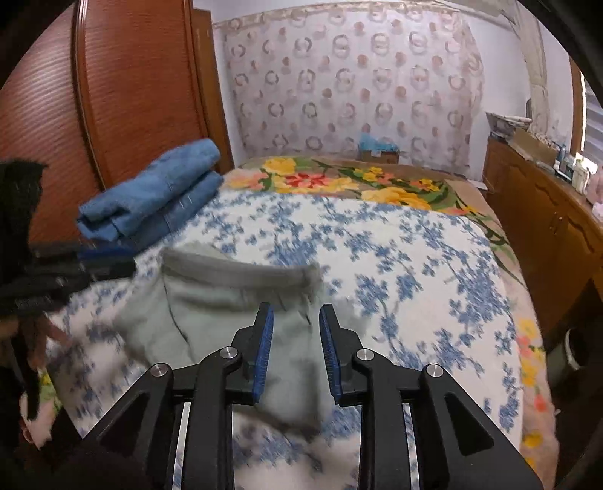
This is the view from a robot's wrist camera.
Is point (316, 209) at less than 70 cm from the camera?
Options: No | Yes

Yes

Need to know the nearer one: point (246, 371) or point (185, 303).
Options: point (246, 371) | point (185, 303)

point (246, 371)

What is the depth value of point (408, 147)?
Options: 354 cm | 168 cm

168 cm

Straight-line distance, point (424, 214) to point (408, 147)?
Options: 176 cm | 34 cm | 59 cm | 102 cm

176 cm

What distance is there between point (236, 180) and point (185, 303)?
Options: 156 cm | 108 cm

108 cm

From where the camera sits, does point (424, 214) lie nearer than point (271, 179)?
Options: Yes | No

Yes

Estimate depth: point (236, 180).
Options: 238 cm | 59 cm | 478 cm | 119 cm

119 cm

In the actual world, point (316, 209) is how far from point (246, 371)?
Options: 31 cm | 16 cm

31 cm

